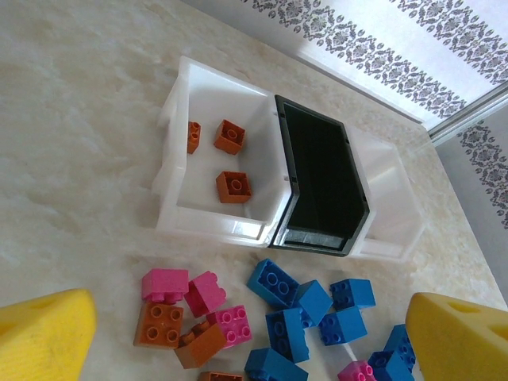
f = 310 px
If the two objects switched spots, which would shift left in the camera's view, the blocky pink plastic lego near (232,319) or the blue brick near (341,327)?
1: the blue brick
2: the blocky pink plastic lego
1
Which direction, left or right, would the blue brick near (341,327) travel in this view if relocated to the gripper's other side?
1: left
2: right
1
